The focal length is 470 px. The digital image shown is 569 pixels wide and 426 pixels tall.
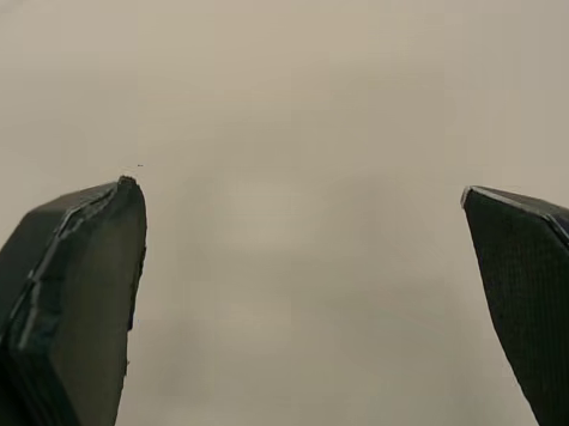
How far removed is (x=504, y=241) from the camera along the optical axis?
8.2cm

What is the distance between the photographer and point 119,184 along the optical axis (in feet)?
0.291

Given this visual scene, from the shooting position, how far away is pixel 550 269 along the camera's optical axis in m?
0.069

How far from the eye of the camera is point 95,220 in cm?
7.1

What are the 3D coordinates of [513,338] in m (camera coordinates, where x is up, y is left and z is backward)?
(-0.022, -0.039, -0.079)

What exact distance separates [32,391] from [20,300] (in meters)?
0.011

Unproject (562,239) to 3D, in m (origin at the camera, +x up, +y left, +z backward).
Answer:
(-0.004, -0.040, -0.067)

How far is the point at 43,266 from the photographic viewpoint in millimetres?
61

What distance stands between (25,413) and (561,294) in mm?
75

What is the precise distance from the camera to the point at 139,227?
0.095 m

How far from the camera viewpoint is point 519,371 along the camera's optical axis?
0.078m

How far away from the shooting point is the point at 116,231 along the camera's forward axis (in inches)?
3.12

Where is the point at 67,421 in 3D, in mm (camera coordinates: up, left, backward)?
(-28, 29, -61)

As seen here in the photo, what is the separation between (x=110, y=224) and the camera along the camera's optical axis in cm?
7.6
